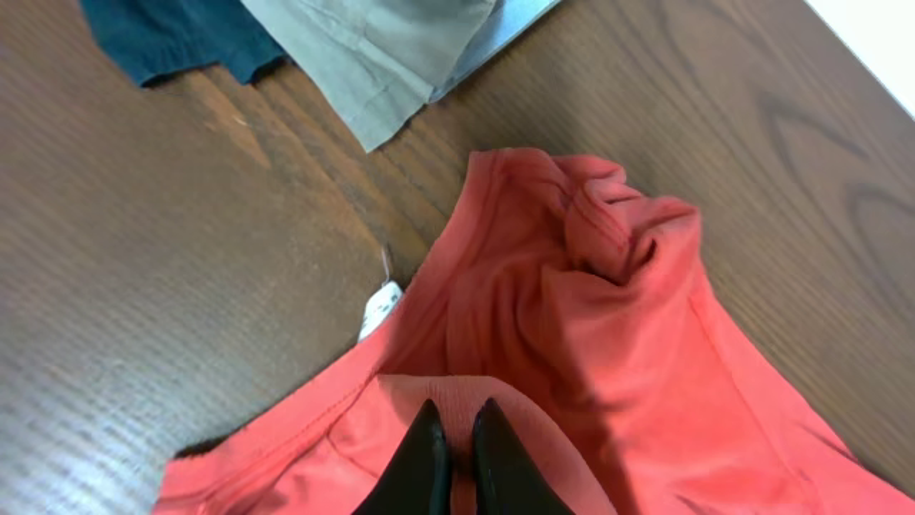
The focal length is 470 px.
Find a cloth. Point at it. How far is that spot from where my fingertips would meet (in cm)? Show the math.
Where the fingertips would meet: pixel (456, 423), depth ≈ 9.5 cm
Cloth: pixel (160, 36), depth ≈ 19.3 cm
Forward = object depth - fingertip depth = 19.3 - 9.5 = 9.8 cm
Right of the fingertips ≈ -12.5 cm
Down from the fingertips ≈ -12.7 cm
Straight-line distance = sqrt(forward^2 + right^2 + down^2) = sqrt(9.8^2 + (-12.5)^2 + (-12.7)^2) = 20.3 cm
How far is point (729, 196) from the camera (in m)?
0.292
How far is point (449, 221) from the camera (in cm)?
22.7
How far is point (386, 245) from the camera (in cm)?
22.2
